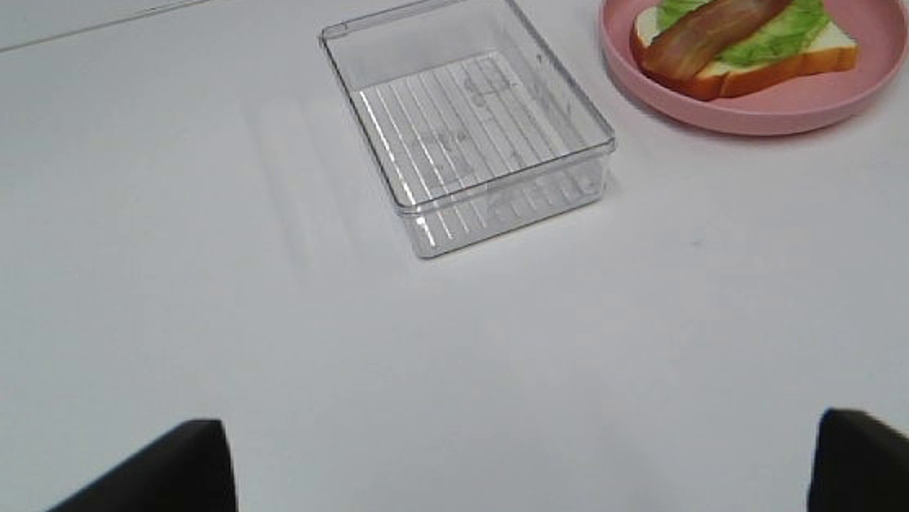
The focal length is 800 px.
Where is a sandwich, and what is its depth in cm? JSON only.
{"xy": [731, 31], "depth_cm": 54.9}
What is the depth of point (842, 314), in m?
0.43
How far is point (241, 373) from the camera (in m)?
0.43
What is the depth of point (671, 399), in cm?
40.5
